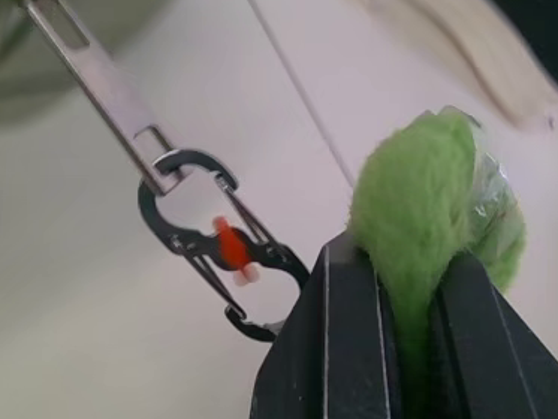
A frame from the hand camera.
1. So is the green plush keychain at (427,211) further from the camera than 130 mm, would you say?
nope
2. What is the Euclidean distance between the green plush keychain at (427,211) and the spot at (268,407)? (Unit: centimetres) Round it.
Straight-line distance, the green plush keychain at (427,211) to the spot at (268,407): 3 cm.
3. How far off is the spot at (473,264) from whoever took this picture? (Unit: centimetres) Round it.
The spot at (473,264) sits 8 cm from the camera.
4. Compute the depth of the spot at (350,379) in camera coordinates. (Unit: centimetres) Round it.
The depth of the spot at (350,379) is 6 cm.
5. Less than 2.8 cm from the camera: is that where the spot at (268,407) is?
nope
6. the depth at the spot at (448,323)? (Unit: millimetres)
The spot at (448,323) appears at a camera distance of 67 mm.
